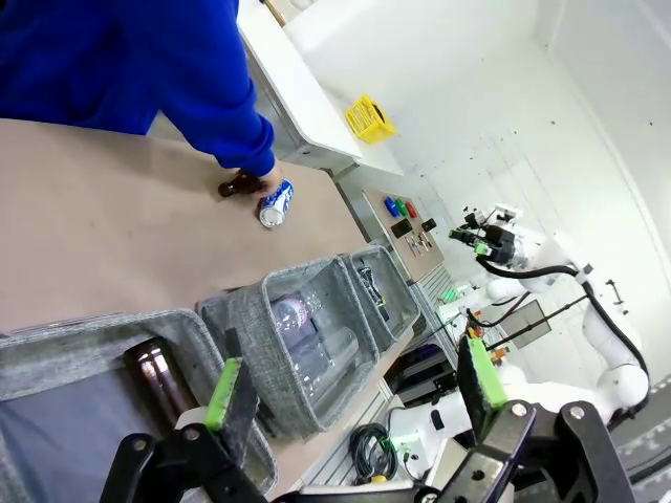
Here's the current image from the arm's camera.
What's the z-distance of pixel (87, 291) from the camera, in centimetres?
36.8
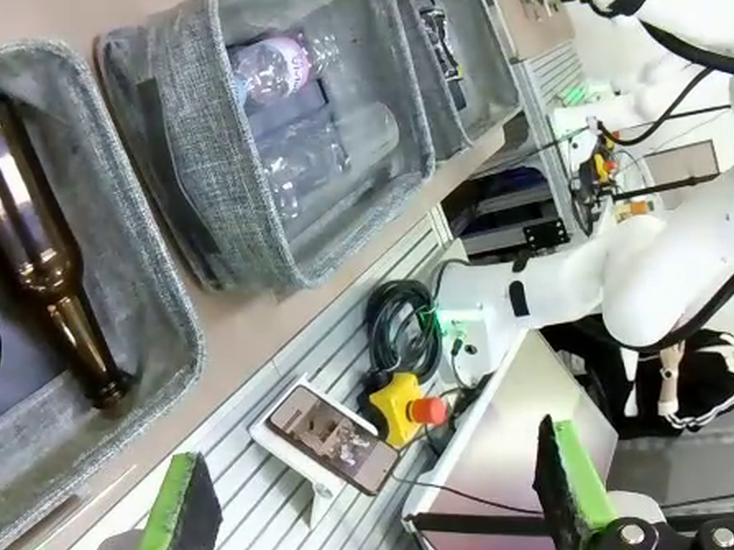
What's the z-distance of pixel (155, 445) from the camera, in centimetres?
38.6
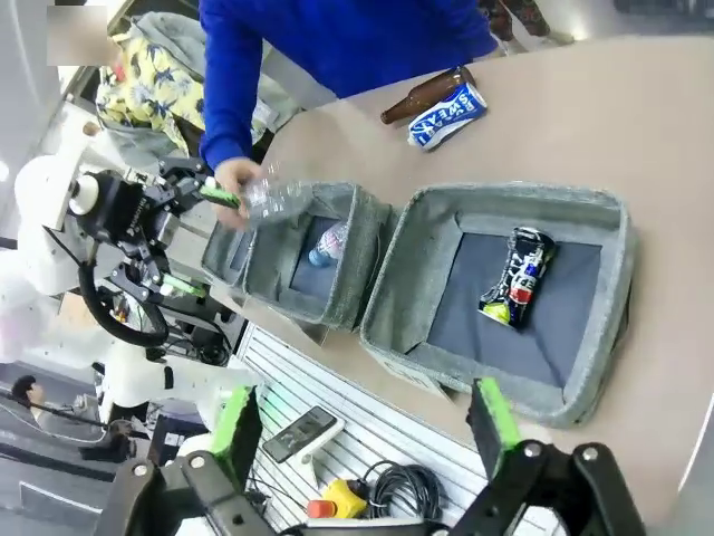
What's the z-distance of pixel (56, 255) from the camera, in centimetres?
34.9
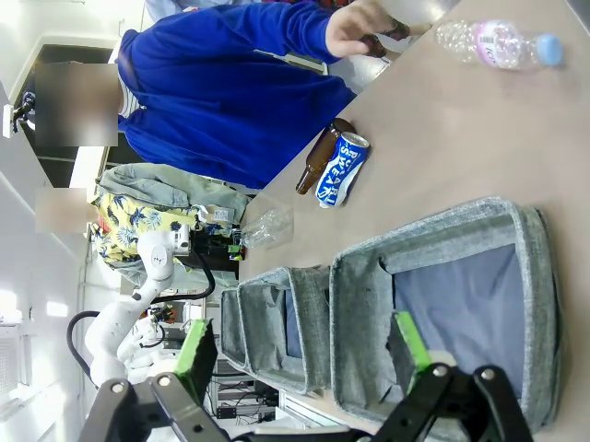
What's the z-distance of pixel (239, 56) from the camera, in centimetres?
73.2
